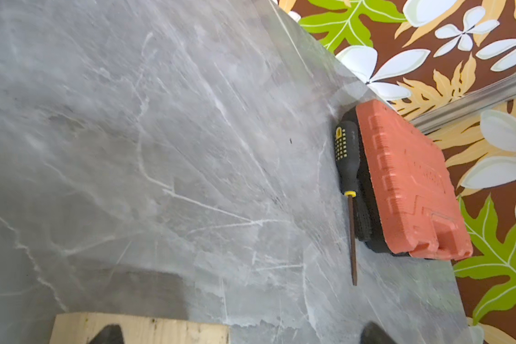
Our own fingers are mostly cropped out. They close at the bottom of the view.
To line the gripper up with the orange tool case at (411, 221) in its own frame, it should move 20.1 centimetres right and 12.6 centimetres down.
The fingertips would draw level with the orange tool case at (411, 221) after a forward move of 23.4 centimetres.
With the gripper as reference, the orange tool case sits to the right.
